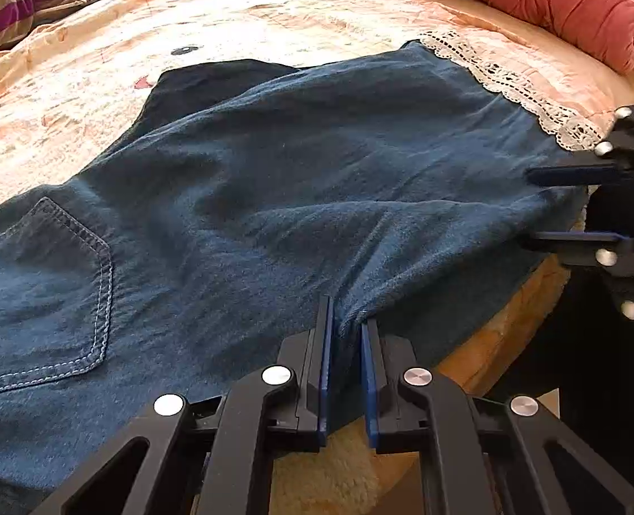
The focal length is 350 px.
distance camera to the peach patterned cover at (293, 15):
40.0 cm.
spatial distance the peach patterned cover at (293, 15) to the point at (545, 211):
43.0 cm.
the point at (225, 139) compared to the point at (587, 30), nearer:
The point at (225, 139).
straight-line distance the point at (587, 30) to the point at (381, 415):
77.6 cm.
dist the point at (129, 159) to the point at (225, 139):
5.2 cm.
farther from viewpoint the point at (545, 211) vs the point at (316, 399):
The point at (545, 211).
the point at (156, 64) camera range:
29.5 cm.
